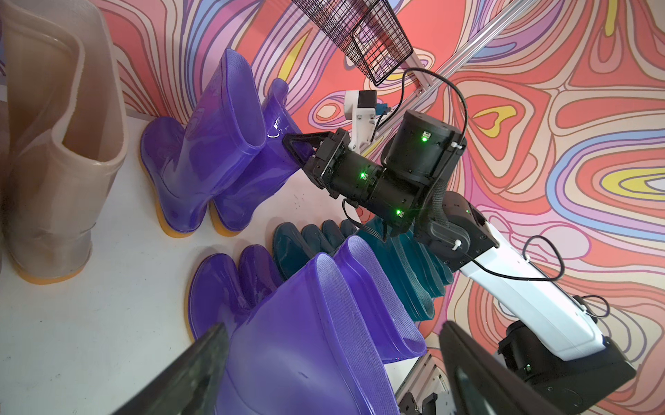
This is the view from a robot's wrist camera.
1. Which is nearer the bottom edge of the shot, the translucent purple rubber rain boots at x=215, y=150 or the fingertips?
The fingertips are closer to the bottom edge than the translucent purple rubber rain boots at x=215, y=150.
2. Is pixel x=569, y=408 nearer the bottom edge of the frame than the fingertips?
Yep.
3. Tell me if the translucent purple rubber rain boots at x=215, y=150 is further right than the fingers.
nope
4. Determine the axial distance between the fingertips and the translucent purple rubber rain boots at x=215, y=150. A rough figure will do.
The translucent purple rubber rain boots at x=215, y=150: 8in.
